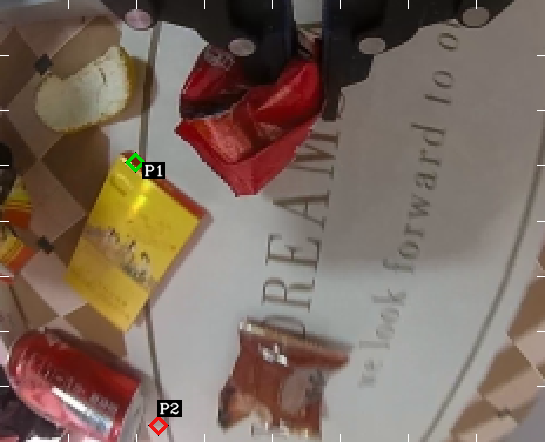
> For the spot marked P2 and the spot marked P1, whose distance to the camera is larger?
spot marked P2
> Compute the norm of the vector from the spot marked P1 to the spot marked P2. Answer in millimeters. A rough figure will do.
232
